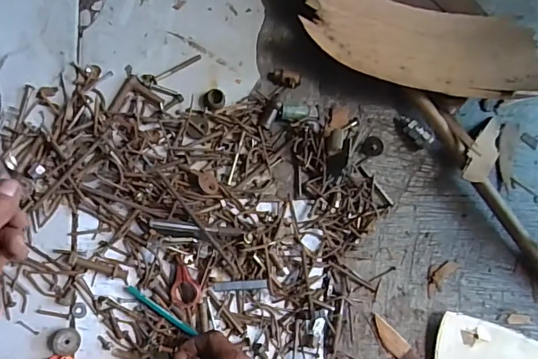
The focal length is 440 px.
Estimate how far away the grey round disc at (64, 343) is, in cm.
49.3
